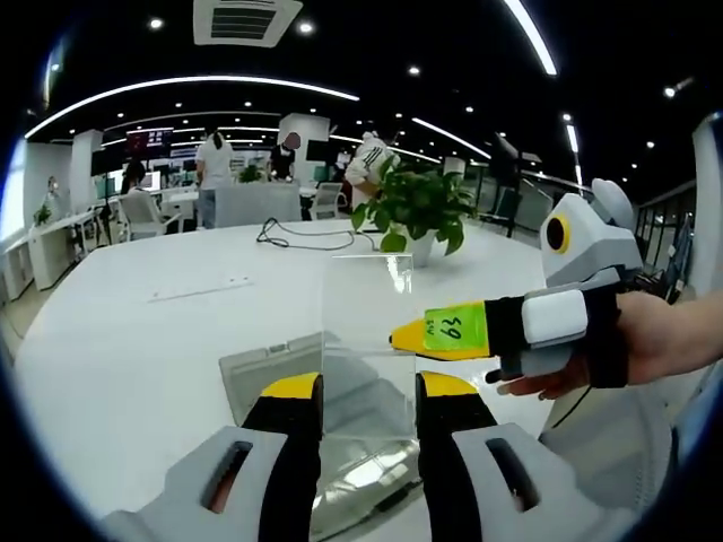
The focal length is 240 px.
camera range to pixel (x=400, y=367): 0.11 metres
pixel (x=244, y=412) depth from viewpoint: 0.18 metres
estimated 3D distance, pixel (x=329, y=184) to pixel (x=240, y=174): 1.19 metres
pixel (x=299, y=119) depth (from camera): 4.34 metres
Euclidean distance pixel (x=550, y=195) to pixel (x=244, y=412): 5.85 metres
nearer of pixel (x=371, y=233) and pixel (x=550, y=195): Pixel (x=371, y=233)
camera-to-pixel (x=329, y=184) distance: 2.75 metres
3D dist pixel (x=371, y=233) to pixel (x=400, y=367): 0.95 metres
